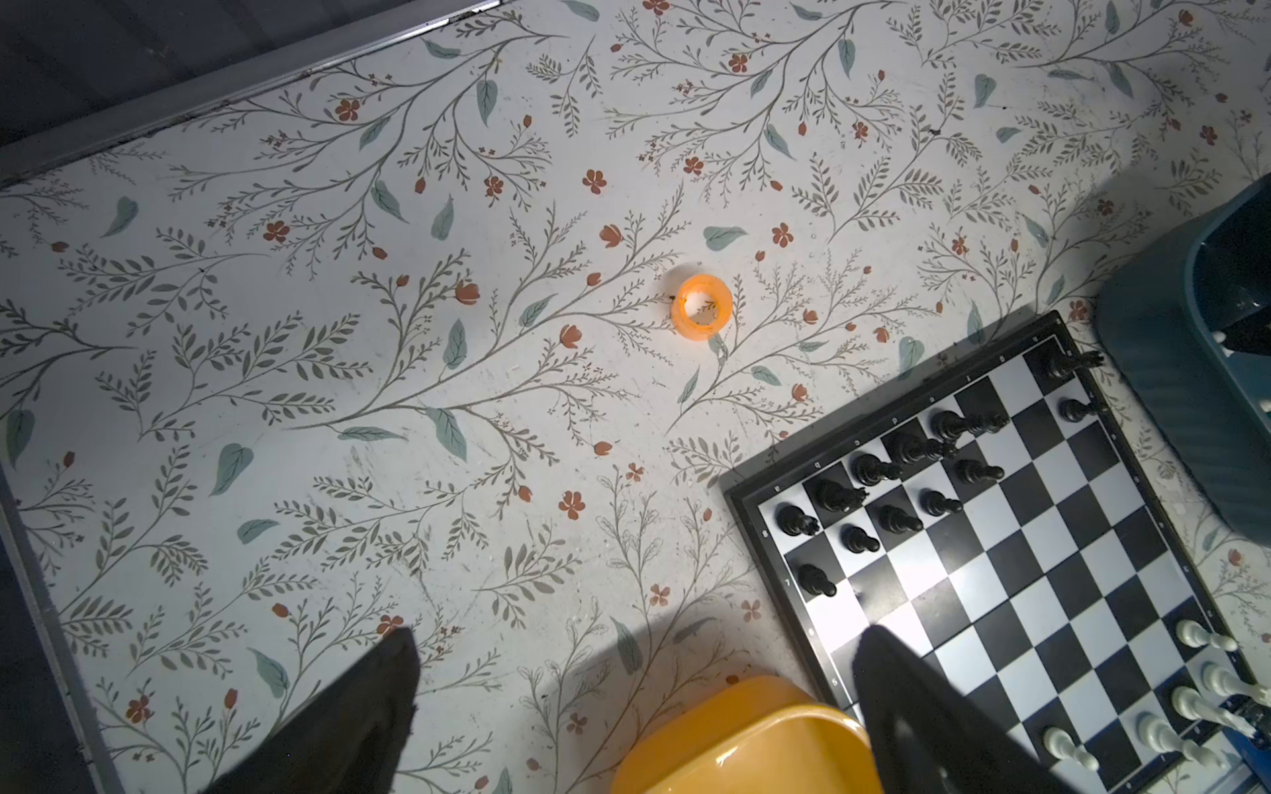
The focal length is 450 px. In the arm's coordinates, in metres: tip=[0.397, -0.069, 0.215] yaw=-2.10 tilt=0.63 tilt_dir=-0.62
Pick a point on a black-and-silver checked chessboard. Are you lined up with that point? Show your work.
Black-and-silver checked chessboard: at (1039, 593)
Spot straight below the gripper: (610, 533)
Gap right in the picture ≈ 0.289 m
Gap up in the picture ≈ -0.040 m
Picture right, in the arm's axes = (cos(yaw), sin(yaw)) = (cos(-2.10), sin(-2.10)) = (-0.505, -0.863)
Picture up, in the arm's axes = (-sin(yaw), cos(yaw)) = (0.863, -0.505)
Move = gap right * picture right + gap up * picture up = 0.289 * (-0.505, -0.863) + (-0.040) * (0.863, -0.505) = (-0.180, -0.229) m
New position = tip + move = (0.397, -0.069) + (-0.180, -0.229) = (0.217, -0.298) m
Length of the move = sqrt((-0.180)^2 + (-0.229)^2) = 0.291 m
Lined up (within 0.02 m)? 0.291 >= 0.02, so no
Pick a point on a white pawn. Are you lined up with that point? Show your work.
White pawn: at (1056, 742)
Spot straight below the gripper: (610, 533)
Gap right in the picture ≈ 0.284 m
Gap up in the picture ≈ -0.123 m
Picture right, in the arm's axes = (cos(yaw), sin(yaw)) = (cos(-2.10), sin(-2.10)) = (-0.505, -0.863)
Picture up, in the arm's axes = (-sin(yaw), cos(yaw)) = (0.863, -0.505)
Move = gap right * picture right + gap up * picture up = 0.284 * (-0.505, -0.863) + (-0.123) * (0.863, -0.505) = (-0.250, -0.183) m
New position = tip + move = (0.397, -0.069) + (-0.250, -0.183) = (0.147, -0.252) m
Length of the move = sqrt((-0.250)^2 + (-0.183)^2) = 0.310 m
Lined up (within 0.02 m)? 0.310 >= 0.02, so no
